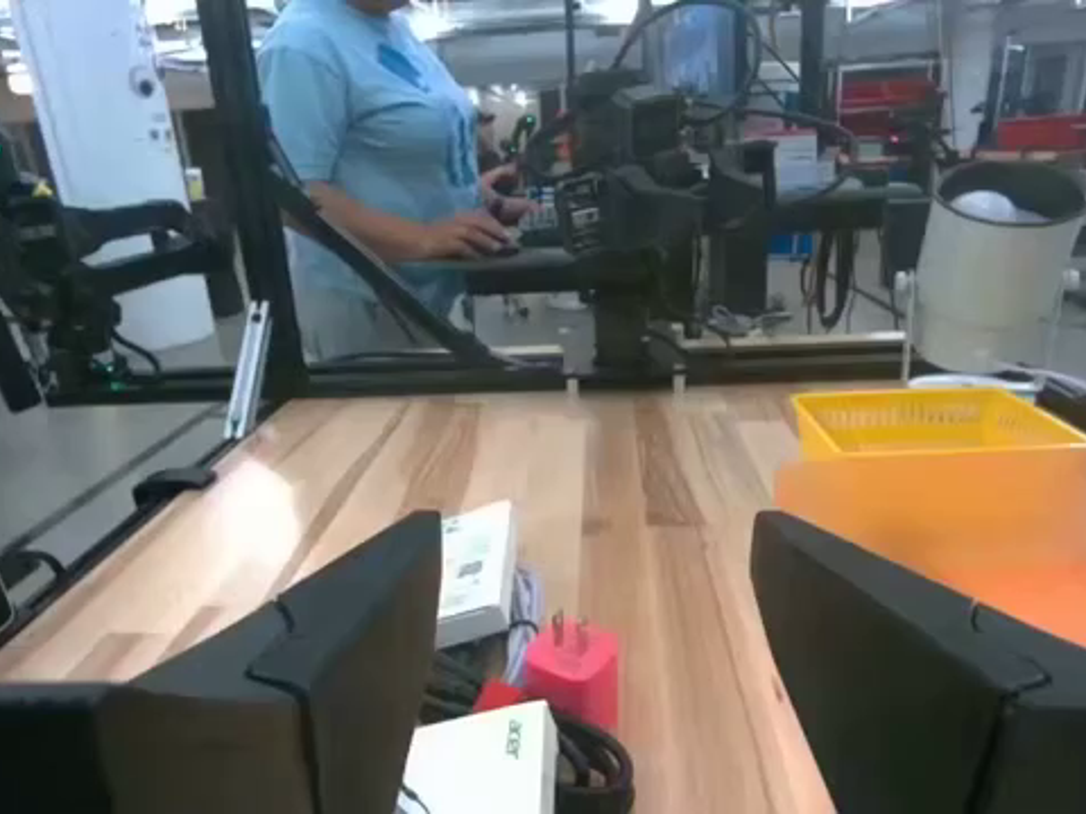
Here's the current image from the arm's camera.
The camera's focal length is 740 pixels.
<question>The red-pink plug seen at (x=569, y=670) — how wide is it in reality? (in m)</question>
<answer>0.040</answer>
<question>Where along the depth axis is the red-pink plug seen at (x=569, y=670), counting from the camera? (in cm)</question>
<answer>30.6</answer>
